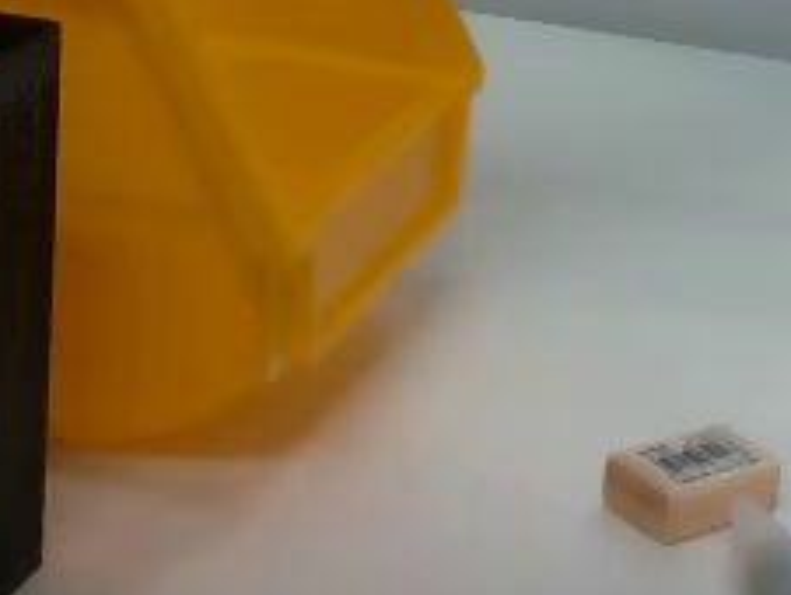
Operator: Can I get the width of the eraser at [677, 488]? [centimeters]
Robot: 2.2 centimeters
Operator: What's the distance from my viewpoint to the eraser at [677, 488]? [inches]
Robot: 17.5 inches
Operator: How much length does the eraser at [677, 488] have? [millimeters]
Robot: 38 millimeters
